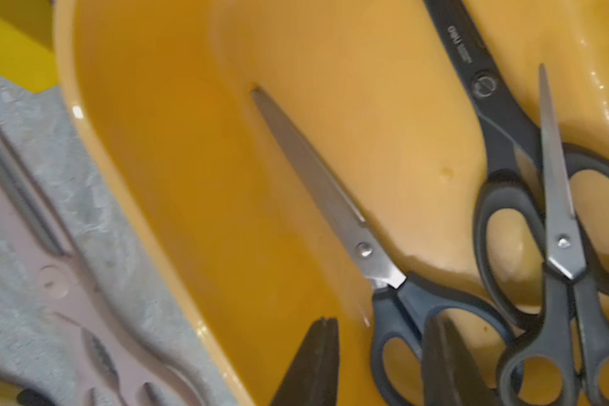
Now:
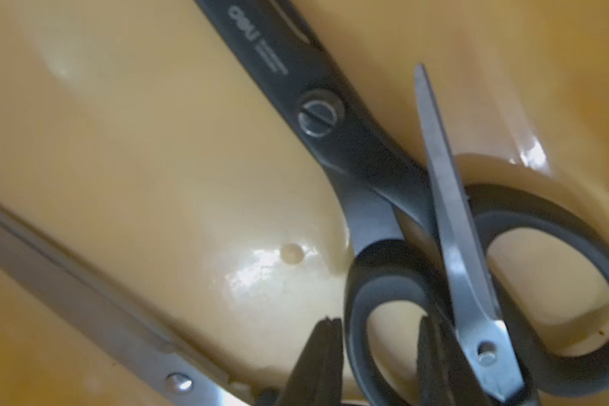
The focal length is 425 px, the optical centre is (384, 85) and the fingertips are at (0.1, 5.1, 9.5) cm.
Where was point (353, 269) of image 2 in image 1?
[485, 184]
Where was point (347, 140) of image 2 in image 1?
[496, 103]
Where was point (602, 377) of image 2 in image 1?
out of view
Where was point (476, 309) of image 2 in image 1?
[560, 210]
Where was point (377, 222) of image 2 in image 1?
[510, 154]
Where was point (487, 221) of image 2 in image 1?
[572, 161]
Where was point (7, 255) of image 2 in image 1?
[292, 149]
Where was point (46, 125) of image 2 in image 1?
[334, 82]
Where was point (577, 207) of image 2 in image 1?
out of view
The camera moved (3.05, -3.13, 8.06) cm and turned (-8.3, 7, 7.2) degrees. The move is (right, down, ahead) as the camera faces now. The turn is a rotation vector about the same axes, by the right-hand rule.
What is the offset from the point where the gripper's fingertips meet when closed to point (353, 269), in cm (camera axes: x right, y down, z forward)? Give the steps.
In image 1: (485, 184)
Lens distortion: small
Without the rotation = (485, 184) rotated by (8.3, -7, -7.2) degrees = (437, 110)
Shift in y = 110 - 269 = -159 px
Pixels from centre = 110 - 85 = 25 px
Depth = (focal length × move down - pixels from centre × move ahead) / shift = (425 × (-3.13) - 25 × 8.06) / (-159) = (-1330.25 - 201.5) / (-159) = -1531.75 / (-159) = 9.6 cm
Right of the camera ≈ -0.7 cm
Down from the camera ≈ 3.9 cm
Offset = (right, down, depth) - fingertips = (-0.7, 3.9, 9.6) - (0.1, 5.1, 9.5) = (-0.8, -1.2, 0.1) cm
Between the fingers? maybe
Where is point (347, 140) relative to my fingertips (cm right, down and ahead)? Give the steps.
In image 1: (496, 103)
Lens distortion: small
Without the rotation = (496, 103) rotated by (8.3, -7, -7.2) degrees = (440, 31)
Shift in y = 31 - 140 = -109 px
Pixels from centre = 31 - 85 = -54 px
Depth = (focal length × move down - pixels from centre × move ahead) / shift = (425 × (-3.13) - (-54) × 8.06) / (-109) = (-1330.25 - (-435.24)) / (-109) = -895.01 / (-109) = 8.2 cm
Right of the camera = (x - centre x) × depth / focal length = (347 - 384) × 8.2 / 425 = -0.7 cm
Down from the camera = (y - centre y) × depth / focal length = (140 - 85) × 8.2 / 425 = 1.1 cm
Offset = (right, down, depth) - fingertips = (-0.7, 1.1, 8.2) - (0.1, 5.1, 9.5) = (-0.8, -4.0, -1.3) cm
Between the fingers? no
